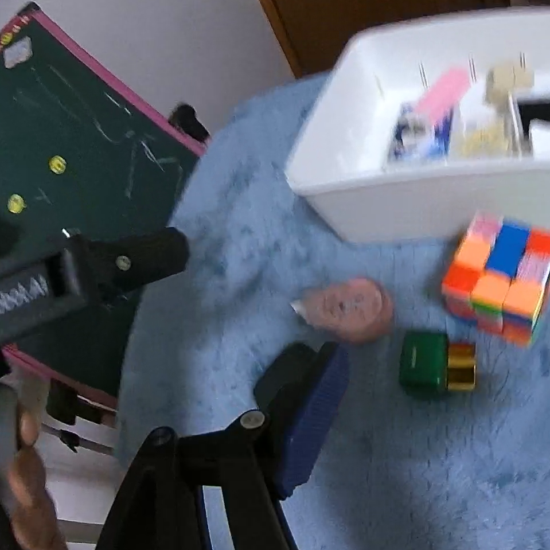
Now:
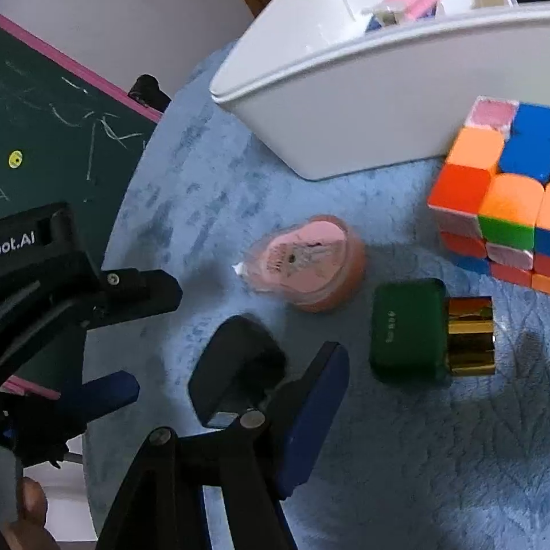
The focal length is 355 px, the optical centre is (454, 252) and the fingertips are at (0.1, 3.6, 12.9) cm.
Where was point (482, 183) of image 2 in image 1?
[474, 274]
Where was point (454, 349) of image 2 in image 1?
[451, 373]
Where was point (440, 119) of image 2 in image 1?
[450, 218]
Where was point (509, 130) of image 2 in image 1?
[494, 240]
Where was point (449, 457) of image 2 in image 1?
[442, 444]
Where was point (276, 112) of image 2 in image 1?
[338, 205]
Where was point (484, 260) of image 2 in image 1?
[473, 319]
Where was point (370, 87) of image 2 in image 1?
[406, 199]
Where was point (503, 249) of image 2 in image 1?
[484, 314]
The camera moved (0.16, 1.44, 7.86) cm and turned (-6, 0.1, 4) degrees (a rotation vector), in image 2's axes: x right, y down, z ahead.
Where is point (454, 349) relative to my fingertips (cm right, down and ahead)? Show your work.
Same point in image 1: (451, 373)
Lens distortion: too large to triangulate
Estimated depth ≈ 11.3 cm
Right of the camera = (x − centre x) × depth / focal length = (454 − 454) × 11.3 / 355 = 0.0 cm
Down from the camera = (y − centre y) × depth / focal length = (349 − 252) × 11.3 / 355 = 3.1 cm
Offset = (right, down, depth) − fingertips = (0.0, 3.1, 11.3) − (0.1, 3.6, 12.9) = (-0.1, -0.5, -1.6) cm
If I closed now, would that point be between the fingertips? yes
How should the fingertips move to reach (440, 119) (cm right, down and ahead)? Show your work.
Same point in image 1: (450, 218)
Lens distortion: too large to triangulate
Estimated depth ≈ 15.4 cm
Right of the camera ≈ -0.7 cm
Down from the camera ≈ -6.1 cm
Offset = (right, down, depth) − fingertips = (-0.7, -6.1, 15.4) − (0.1, 3.6, 12.9) = (-0.8, -9.7, 2.5) cm
If I closed now, would that point be between the fingertips? no
